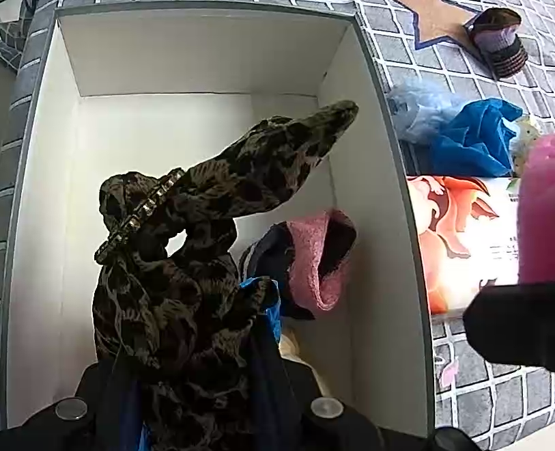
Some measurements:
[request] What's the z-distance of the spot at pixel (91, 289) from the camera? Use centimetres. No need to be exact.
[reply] 25
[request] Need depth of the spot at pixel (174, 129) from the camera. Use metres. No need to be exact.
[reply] 0.31
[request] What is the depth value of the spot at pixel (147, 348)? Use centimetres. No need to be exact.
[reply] 9
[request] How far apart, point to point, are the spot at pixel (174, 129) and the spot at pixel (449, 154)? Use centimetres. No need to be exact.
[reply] 21
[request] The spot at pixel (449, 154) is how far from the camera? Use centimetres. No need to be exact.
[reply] 29
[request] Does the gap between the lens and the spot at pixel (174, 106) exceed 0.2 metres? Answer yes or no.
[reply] yes
